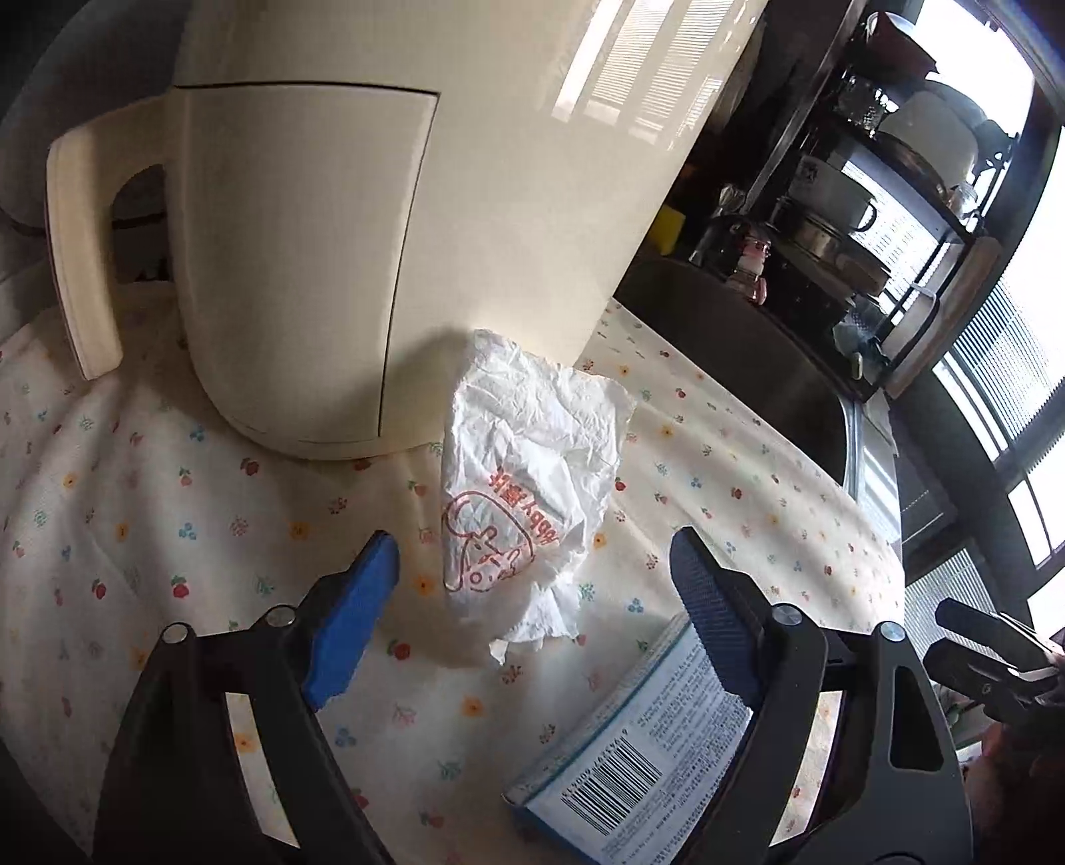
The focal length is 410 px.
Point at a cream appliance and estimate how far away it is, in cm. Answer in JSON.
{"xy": [373, 219], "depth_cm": 7.5}
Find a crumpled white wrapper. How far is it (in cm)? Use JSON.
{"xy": [524, 479], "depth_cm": 12.2}
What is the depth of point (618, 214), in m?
0.125
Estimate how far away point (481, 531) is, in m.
0.113
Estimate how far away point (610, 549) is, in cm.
16.7
